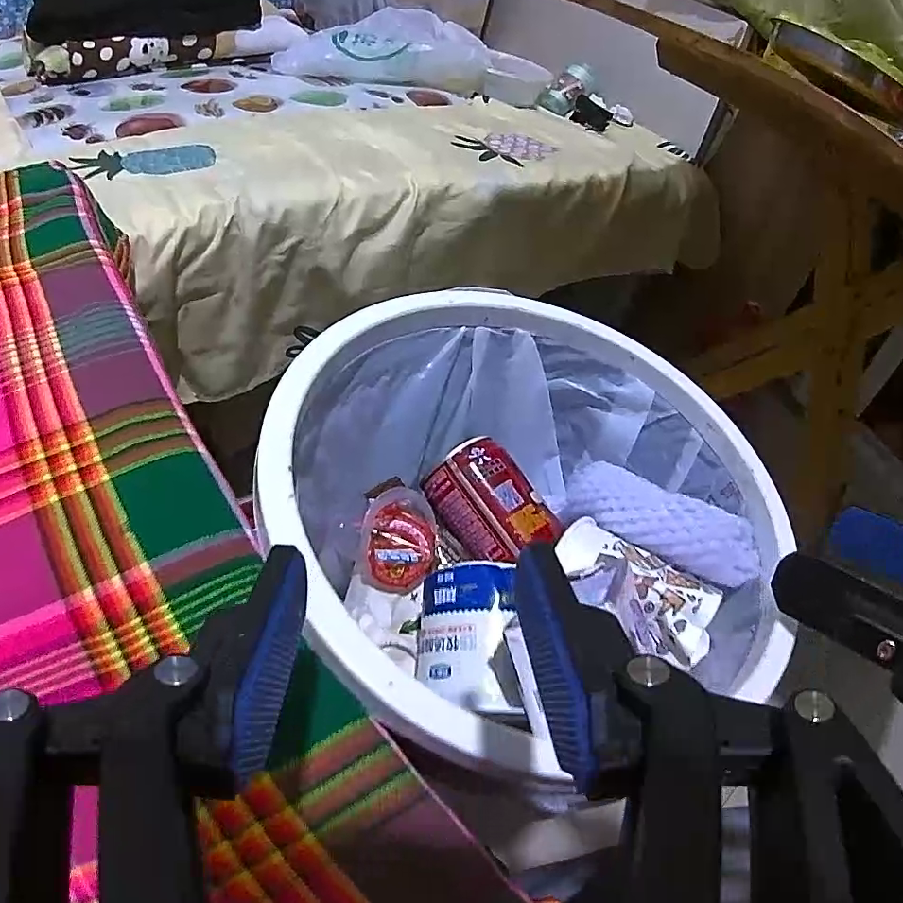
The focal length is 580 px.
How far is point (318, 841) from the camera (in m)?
0.12
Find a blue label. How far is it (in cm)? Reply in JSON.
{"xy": [466, 586], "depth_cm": 21.3}
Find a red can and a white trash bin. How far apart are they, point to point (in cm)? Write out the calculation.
Red can: at (477, 489), depth ≈ 28.4 cm
White trash bin: at (513, 757), depth ≈ 13.8 cm
Offset across the image ≈ 5.7 cm
Depth offset = 28.4 - 13.8 = 14.6 cm
Distance = √(offset across the image² + depth offset²) = √(5.7² + 14.6²) = 15.7 cm
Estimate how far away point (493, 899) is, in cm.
11.5
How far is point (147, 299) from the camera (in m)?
0.46
